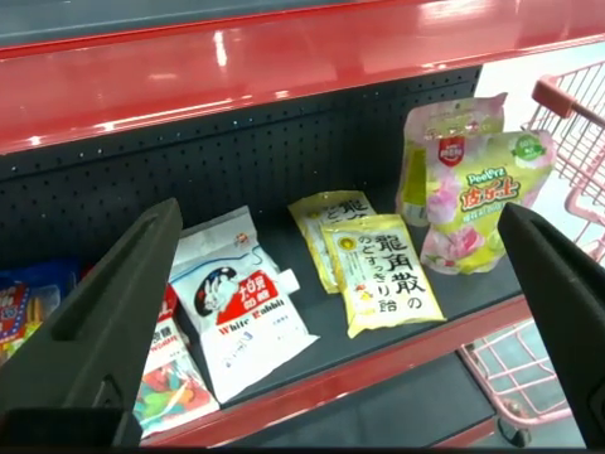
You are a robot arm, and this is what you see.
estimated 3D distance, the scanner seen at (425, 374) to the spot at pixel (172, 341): not in the image
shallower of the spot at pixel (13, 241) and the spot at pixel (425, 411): the spot at pixel (13, 241)
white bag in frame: Y
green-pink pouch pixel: (470, 189)
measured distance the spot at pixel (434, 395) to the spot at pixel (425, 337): 41.8 cm
